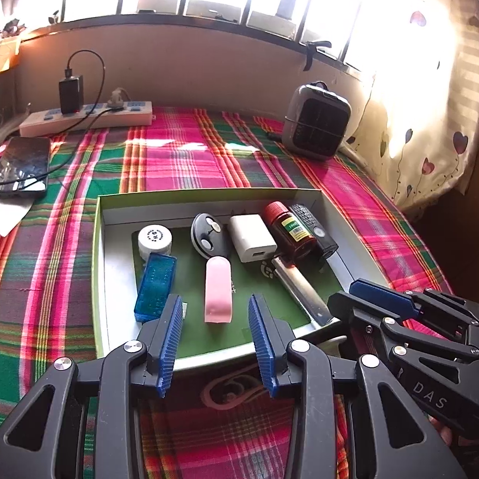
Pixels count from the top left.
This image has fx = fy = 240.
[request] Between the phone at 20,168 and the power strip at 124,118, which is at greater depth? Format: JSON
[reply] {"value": "power strip"}
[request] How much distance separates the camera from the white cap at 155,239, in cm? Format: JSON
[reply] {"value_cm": 18.1}
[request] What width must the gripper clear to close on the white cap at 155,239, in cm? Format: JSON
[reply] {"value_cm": 2.8}
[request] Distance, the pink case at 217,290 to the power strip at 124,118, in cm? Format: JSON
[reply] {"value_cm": 33.9}
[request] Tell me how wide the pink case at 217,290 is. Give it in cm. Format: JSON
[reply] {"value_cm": 1.8}
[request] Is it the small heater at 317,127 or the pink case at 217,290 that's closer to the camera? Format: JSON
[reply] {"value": "pink case"}
